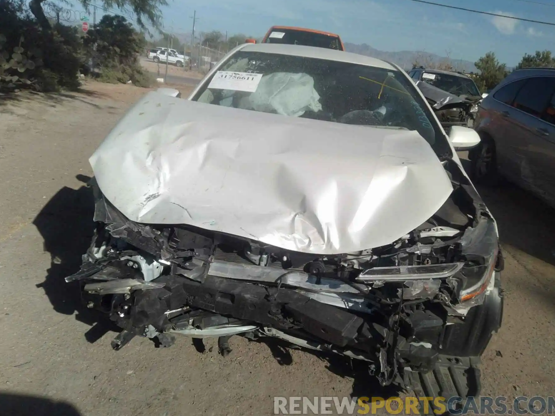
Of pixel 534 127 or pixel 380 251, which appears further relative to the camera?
pixel 534 127

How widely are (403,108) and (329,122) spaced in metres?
0.89

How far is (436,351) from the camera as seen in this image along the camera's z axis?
7.78 feet

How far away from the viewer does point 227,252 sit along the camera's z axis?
264 cm

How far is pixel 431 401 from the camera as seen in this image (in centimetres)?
264

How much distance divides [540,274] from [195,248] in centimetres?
368

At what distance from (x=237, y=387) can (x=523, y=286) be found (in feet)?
9.85

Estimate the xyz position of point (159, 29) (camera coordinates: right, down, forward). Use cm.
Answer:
(-432, -653, 1659)

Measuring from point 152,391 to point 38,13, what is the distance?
14.4m

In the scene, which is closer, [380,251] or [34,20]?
[380,251]

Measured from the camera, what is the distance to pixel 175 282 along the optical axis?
2418mm

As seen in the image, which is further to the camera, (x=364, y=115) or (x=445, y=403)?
(x=364, y=115)

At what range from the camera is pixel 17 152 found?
636 centimetres

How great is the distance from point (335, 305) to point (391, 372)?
0.43m

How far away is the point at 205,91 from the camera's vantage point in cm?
389

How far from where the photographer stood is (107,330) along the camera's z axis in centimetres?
307

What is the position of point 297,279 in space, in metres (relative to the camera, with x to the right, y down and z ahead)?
(0.11, 0.39, 2.45)

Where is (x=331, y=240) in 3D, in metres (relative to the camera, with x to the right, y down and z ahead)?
(0.28, 0.17, 2.38)

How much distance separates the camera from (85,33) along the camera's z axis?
17602mm

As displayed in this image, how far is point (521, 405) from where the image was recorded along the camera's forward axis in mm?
2837

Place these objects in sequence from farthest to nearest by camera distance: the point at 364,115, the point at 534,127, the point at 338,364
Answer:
the point at 534,127 → the point at 364,115 → the point at 338,364

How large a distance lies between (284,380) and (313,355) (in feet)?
1.07

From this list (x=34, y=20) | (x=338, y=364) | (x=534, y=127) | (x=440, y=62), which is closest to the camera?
(x=338, y=364)
